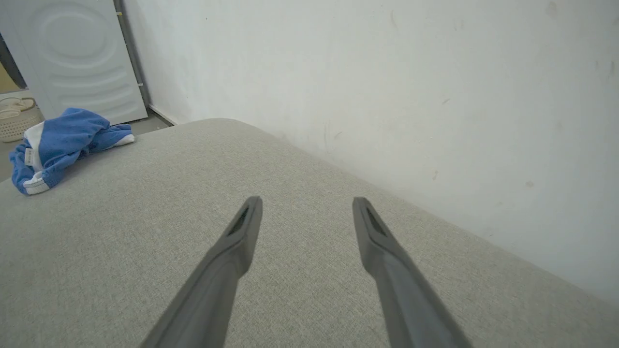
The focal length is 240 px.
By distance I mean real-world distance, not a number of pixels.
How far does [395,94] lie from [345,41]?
0.459ft

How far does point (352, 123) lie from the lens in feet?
1.679

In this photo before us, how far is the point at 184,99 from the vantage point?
113.6 cm

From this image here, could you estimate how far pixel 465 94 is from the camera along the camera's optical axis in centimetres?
34.8

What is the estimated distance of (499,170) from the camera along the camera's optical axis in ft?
1.164

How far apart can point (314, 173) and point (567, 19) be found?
0.361 m

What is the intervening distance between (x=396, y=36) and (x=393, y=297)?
1.398ft

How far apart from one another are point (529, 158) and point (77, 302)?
1.768 feet

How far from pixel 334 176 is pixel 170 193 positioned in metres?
0.240

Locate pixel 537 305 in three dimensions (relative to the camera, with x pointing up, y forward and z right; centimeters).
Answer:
(-12.8, 21.8, 22.1)

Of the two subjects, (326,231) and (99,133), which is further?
(99,133)

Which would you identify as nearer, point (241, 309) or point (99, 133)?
point (241, 309)

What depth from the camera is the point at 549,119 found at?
0.960 ft

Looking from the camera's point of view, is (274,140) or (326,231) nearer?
(326,231)

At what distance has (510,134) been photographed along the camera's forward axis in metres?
0.328

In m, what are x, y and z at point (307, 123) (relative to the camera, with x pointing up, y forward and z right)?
(0.125, 0.610, -0.002)

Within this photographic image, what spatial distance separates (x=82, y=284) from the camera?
207mm

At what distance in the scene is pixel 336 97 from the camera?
51.6 cm

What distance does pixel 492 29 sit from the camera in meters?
0.297

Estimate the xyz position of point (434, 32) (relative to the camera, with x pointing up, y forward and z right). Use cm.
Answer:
(20.7, 34.4, 18.6)

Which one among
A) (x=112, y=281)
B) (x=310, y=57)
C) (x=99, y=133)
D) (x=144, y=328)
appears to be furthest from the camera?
(x=310, y=57)

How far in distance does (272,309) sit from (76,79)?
1.606 metres

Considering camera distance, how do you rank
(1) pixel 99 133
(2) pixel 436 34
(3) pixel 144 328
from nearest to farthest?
(3) pixel 144 328 → (2) pixel 436 34 → (1) pixel 99 133
